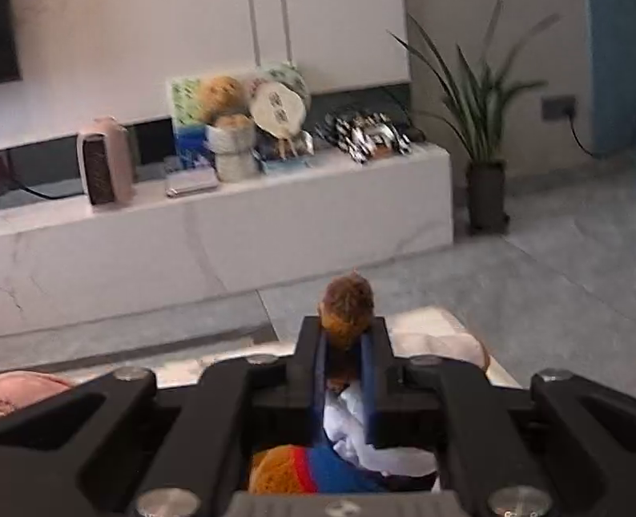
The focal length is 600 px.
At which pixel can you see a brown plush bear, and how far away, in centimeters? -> [348, 304], 12 centimetres
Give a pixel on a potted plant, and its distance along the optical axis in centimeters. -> [484, 161], 184 centimetres
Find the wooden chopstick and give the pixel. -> I can't tell, because I don't see any wooden chopstick.
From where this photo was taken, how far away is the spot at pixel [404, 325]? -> 68 centimetres or so.
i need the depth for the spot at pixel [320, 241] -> It's roughly 172 centimetres from the lens.
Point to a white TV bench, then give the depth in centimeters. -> [115, 241], 156 centimetres
